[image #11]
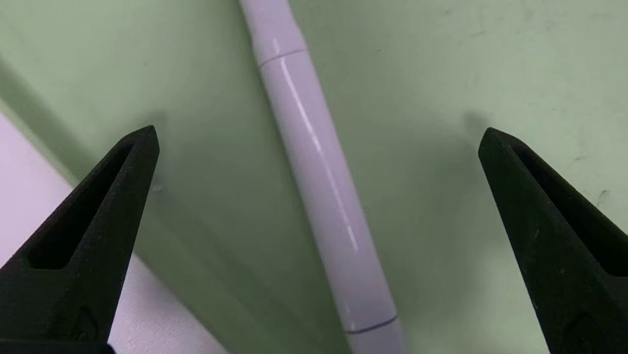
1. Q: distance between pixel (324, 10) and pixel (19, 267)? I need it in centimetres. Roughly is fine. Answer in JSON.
{"answer_cm": 11}
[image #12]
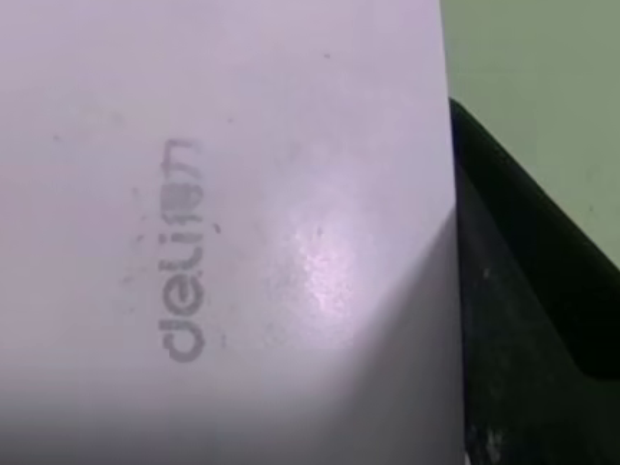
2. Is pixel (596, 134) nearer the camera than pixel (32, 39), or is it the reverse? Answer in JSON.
{"answer": "pixel (32, 39)"}
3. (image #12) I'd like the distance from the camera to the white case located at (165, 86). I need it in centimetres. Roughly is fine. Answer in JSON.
{"answer_cm": 10}
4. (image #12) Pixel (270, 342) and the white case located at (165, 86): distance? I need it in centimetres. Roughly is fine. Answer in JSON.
{"answer_cm": 3}
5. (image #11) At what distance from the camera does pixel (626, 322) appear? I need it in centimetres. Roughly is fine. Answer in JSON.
{"answer_cm": 7}
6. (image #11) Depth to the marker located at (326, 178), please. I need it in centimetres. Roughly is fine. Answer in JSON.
{"answer_cm": 12}
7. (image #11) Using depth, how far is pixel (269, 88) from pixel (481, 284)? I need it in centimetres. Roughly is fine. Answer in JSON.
{"answer_cm": 9}
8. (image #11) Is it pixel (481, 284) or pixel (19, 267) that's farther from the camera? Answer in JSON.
{"answer": "pixel (481, 284)"}
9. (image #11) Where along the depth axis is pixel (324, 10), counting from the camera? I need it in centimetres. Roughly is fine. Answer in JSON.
{"answer_cm": 13}
